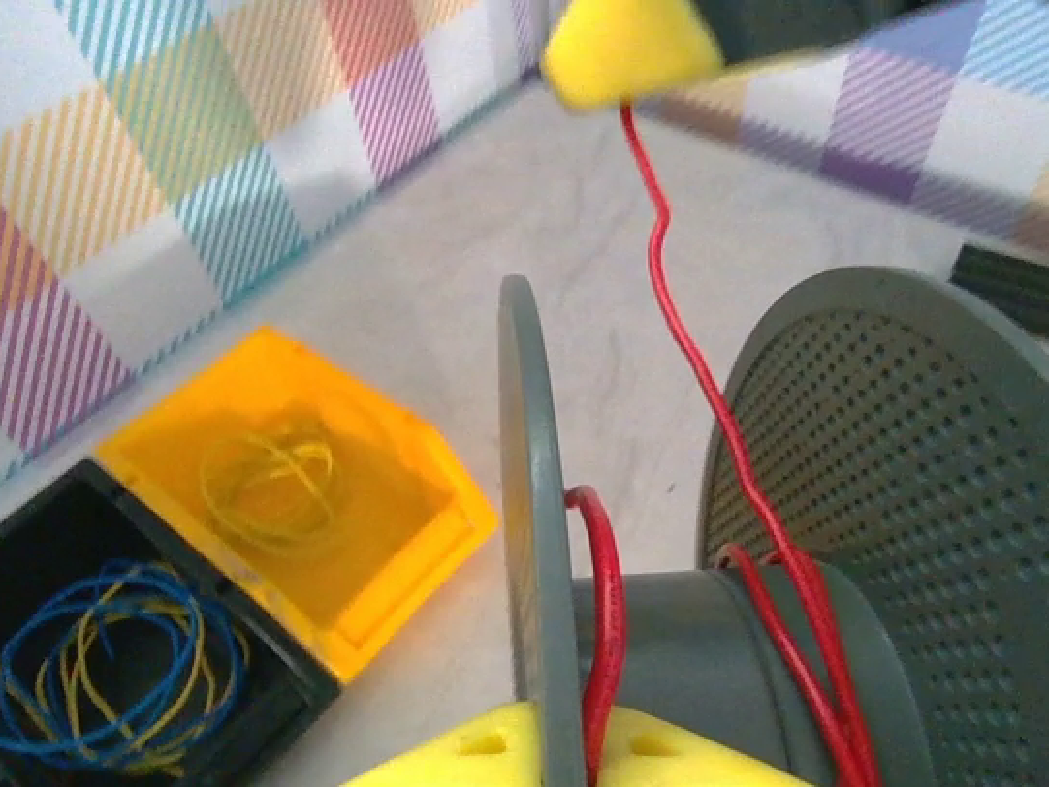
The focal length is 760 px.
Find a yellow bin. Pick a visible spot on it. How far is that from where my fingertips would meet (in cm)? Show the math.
Where the fingertips would meet: pixel (575, 755), depth ~ 9.3 cm
Yellow bin: pixel (425, 547), depth ~ 40.7 cm
Forward = object depth - fingertip depth = 40.7 - 9.3 = 31.4 cm
Right of the fingertips ~ -7.7 cm
Down from the fingertips ~ 0.7 cm
Distance = sqrt(forward**2 + right**2 + down**2) = sqrt(31.4**2 + (-7.7)**2 + 0.7**2) = 32.3 cm
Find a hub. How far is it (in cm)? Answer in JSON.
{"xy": [687, 650], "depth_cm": 13.8}
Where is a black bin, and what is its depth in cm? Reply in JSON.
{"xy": [37, 534], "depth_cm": 38.8}
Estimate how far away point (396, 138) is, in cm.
67.0
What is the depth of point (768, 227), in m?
0.605
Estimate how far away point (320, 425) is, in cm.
48.7
